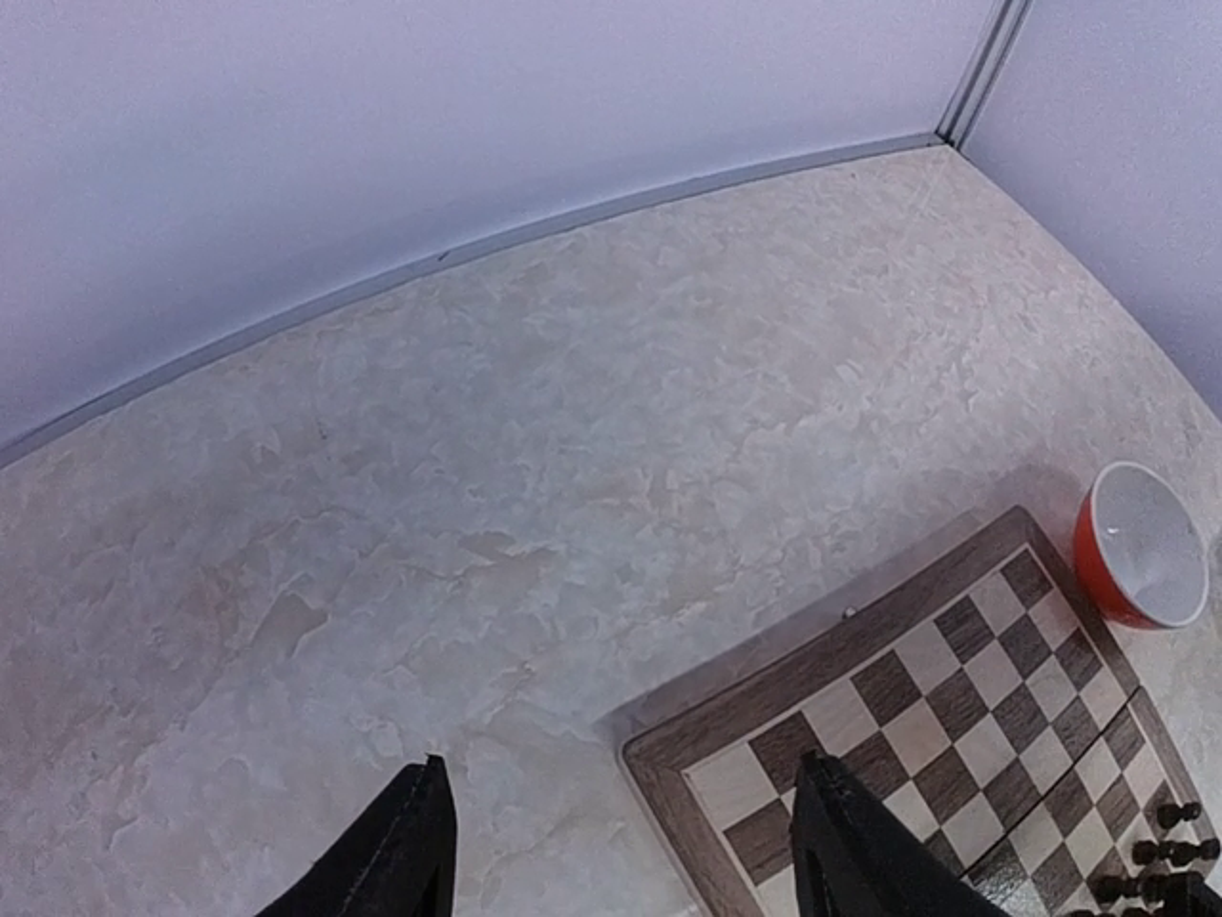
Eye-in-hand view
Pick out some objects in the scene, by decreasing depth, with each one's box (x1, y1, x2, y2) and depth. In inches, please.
1. orange and white bowl: [1073, 462, 1209, 629]; 14.3 in
2. wooden chessboard: [624, 508, 1197, 917]; 11.8 in

